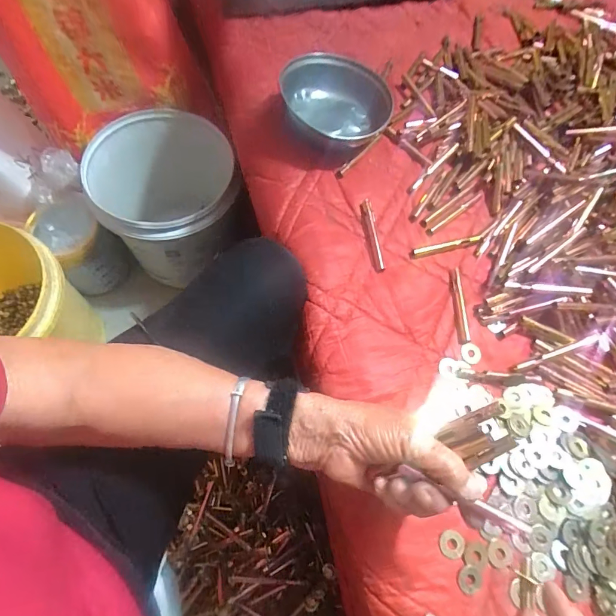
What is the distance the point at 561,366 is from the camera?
1.337 feet

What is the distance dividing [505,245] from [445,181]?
0.11 meters

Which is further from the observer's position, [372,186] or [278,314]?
[372,186]

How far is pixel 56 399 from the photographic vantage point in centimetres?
26.9

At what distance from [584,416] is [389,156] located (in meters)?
0.37

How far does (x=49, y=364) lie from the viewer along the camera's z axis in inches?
10.88

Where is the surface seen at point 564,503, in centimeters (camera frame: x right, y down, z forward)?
(23.1, 17.6, 34.9)

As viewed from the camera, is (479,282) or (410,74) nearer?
(479,282)

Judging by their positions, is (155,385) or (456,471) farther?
(155,385)

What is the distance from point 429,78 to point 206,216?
0.40 metres

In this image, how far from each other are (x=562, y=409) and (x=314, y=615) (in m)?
0.45

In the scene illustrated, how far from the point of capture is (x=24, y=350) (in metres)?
0.28

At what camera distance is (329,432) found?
287mm

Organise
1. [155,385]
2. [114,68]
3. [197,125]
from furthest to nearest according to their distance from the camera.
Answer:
[197,125] → [114,68] → [155,385]

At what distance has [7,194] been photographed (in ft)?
2.57

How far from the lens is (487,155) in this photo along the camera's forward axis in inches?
19.26

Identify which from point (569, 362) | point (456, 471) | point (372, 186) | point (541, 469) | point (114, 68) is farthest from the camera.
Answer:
point (114, 68)

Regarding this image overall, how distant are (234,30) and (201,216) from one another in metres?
0.32

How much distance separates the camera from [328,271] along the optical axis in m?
0.42

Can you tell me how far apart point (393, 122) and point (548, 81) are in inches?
10.13

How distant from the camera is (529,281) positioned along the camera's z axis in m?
0.42

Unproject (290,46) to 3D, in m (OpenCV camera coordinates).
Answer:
(-0.027, -0.421, 0.622)

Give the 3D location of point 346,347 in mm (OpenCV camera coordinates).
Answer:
(39, 41, 396)
